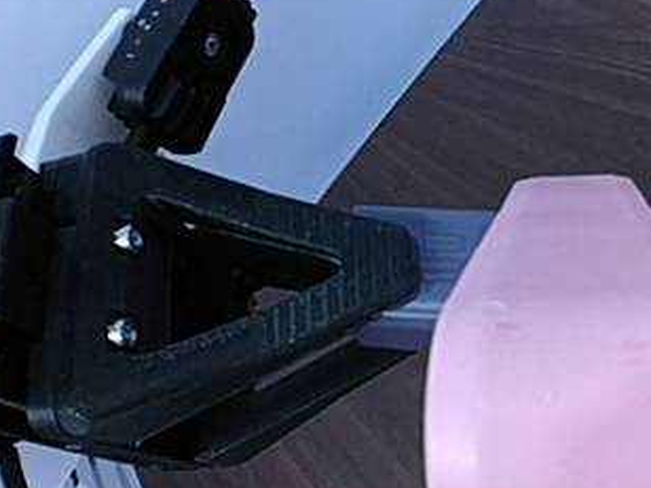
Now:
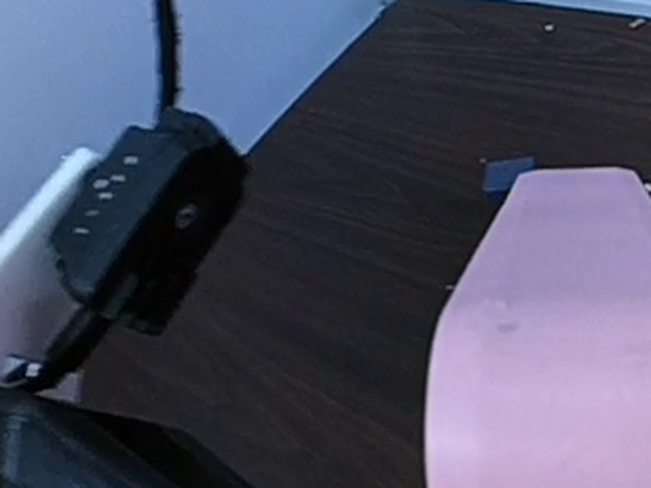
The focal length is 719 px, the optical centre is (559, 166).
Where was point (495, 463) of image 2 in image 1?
moved
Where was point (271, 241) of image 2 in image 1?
[517, 98]
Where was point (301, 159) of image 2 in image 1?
[547, 2]
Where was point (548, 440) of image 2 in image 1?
moved
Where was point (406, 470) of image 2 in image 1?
out of view
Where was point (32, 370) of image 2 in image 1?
moved
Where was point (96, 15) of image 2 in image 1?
out of view
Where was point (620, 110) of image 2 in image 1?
out of view
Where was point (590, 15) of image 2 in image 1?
out of view
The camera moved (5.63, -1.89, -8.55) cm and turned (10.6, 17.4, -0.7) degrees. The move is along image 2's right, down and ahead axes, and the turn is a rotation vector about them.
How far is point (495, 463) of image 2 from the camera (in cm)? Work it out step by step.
In image 1: it moved, so can't triangulate
Depth ≈ 6.5 cm
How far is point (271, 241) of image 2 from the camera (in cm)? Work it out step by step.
In image 1: (517, 98)
Lens distortion: too large to triangulate
Depth ≈ 51.7 cm
